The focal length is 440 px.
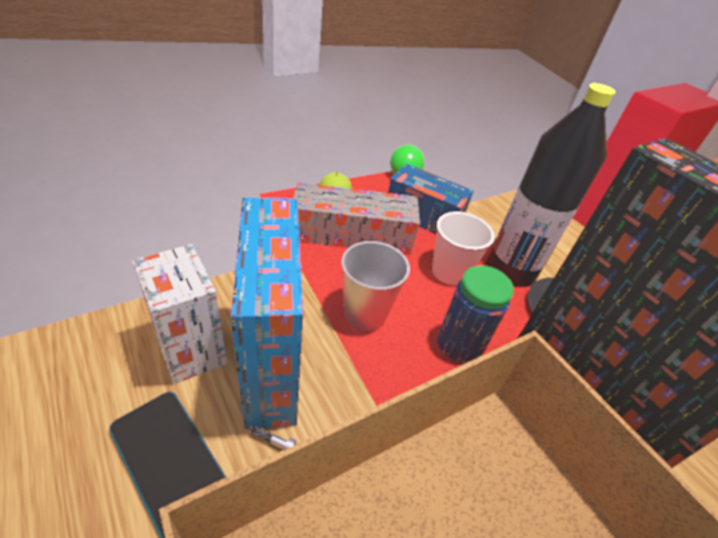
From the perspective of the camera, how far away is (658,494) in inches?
16.27

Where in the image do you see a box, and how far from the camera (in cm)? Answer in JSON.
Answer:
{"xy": [355, 216], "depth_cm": 69.3}

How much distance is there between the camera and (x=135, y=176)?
1.888m

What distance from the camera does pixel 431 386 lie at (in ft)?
1.419

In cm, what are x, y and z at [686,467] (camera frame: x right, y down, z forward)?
(39.2, 23.8, 53.3)

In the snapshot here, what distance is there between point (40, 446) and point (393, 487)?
372 millimetres

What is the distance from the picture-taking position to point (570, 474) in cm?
50.4

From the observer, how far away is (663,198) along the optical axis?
0.380 metres

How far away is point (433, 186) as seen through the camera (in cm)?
77.2

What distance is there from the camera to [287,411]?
48.3cm

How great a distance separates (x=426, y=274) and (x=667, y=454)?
1.248 feet

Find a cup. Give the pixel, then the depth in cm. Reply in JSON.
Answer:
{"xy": [457, 255], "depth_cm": 65.3}

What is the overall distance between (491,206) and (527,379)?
0.450 m

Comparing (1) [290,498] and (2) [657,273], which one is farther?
(1) [290,498]

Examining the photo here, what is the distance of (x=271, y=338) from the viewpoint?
387 mm

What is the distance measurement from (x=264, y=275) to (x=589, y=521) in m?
0.426

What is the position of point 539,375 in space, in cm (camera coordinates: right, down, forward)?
(20.5, 12.1, 50.3)
